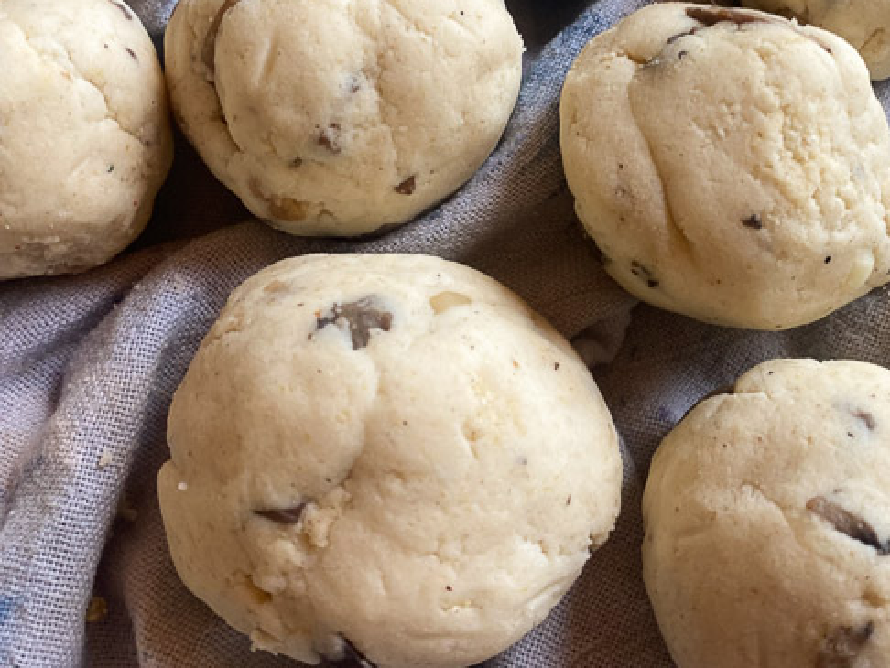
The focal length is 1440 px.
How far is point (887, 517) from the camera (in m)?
0.208
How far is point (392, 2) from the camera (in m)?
0.216
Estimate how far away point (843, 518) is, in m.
0.207
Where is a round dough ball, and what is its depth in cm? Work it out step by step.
Location: (387, 463)
Opposite edges: (171, 449), (618, 482)
Apparent size = √((618 - 171)² + (482 - 449)²) = 448 px
Actual size ≈ 6.3 cm
Depth = focal length · actual size / apparent size = 1440 · 6.3 / 448 = 20.2 cm
